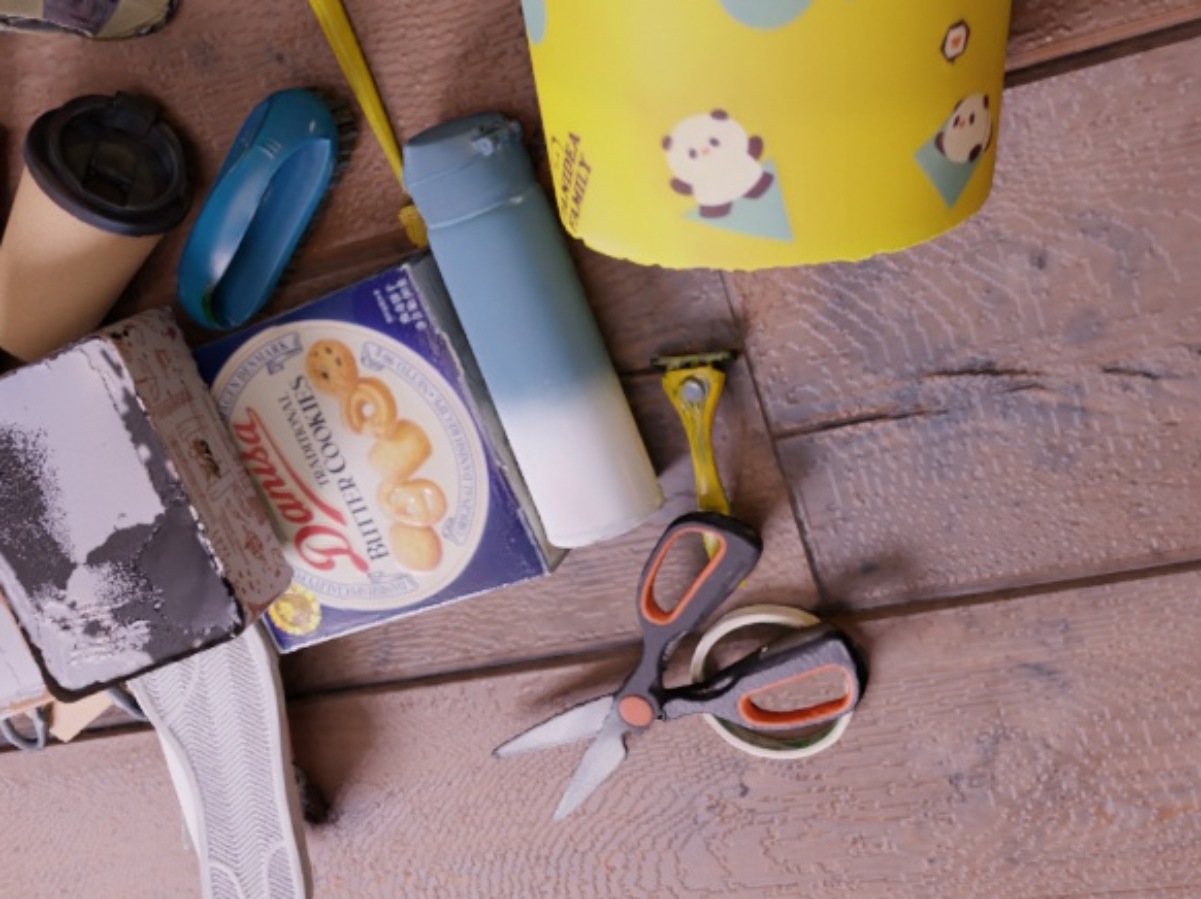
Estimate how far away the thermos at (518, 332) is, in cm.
94.6
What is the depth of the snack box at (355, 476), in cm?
102.4
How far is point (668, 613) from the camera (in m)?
0.989
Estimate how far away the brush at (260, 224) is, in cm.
97.6
